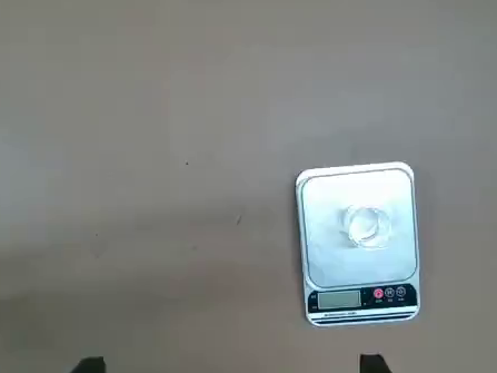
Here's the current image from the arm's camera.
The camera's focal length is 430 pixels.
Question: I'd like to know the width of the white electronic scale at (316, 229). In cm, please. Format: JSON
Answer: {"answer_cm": 14.4}

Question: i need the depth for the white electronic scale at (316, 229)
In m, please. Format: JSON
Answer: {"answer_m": 0.532}

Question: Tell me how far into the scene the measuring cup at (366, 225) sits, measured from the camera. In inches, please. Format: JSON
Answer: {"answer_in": 20.7}

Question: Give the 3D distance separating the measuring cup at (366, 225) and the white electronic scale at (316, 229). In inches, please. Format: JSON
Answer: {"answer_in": 2.4}

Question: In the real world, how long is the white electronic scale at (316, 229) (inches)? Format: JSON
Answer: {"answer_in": 8.0}

